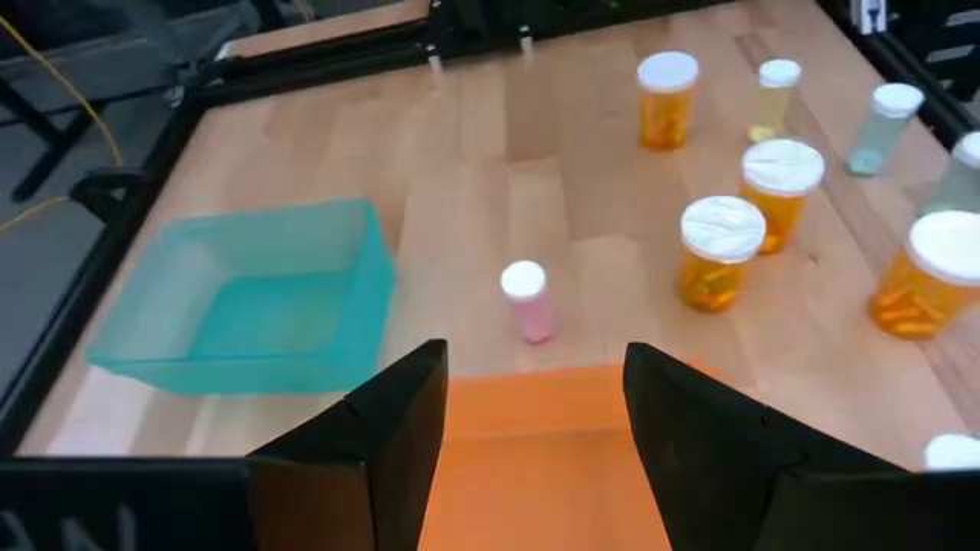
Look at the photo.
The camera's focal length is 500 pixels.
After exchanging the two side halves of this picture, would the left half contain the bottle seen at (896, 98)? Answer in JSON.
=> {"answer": "yes"}
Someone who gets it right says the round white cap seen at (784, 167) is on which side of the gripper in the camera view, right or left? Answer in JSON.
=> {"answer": "right"}
